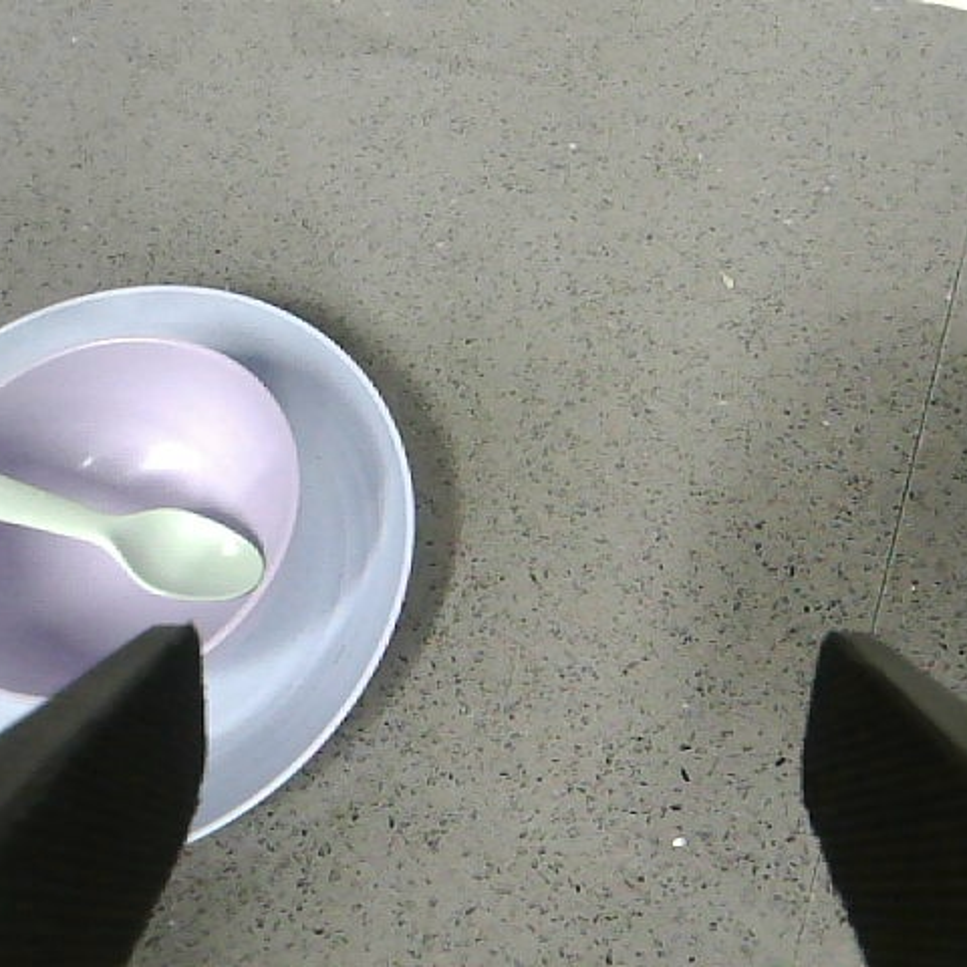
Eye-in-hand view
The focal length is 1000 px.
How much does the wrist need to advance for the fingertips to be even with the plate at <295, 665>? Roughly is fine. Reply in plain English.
Along the gripper's pointing direction, the plate at <295, 665> lies ahead of the fingertips by 22 cm.
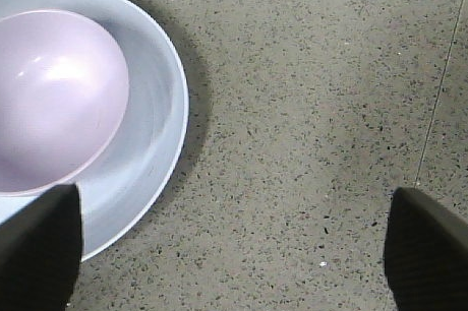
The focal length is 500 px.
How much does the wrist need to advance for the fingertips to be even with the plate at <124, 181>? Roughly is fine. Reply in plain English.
Along the gripper's pointing direction, the plate at <124, 181> lies ahead of the fingertips by 22 cm.
